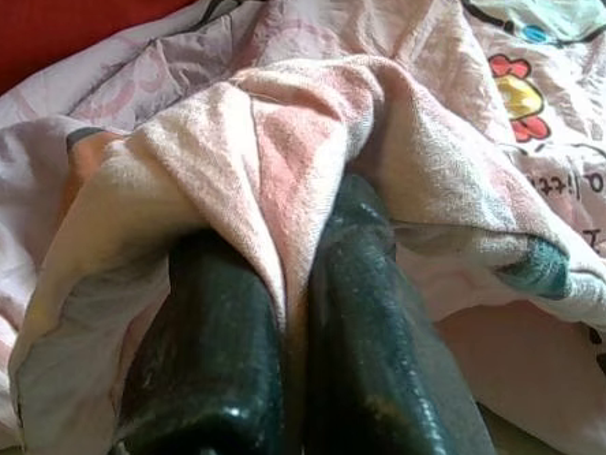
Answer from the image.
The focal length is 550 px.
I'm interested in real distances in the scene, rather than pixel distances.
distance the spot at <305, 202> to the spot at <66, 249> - 0.04 metres
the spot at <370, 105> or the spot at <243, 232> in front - the spot at <243, 232>
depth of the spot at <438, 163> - 0.10 metres
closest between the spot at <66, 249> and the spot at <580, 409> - the spot at <66, 249>
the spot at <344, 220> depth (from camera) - 0.08 metres
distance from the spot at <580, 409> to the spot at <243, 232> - 0.33 metres
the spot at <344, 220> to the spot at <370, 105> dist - 0.03 metres
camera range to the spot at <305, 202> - 0.07 metres
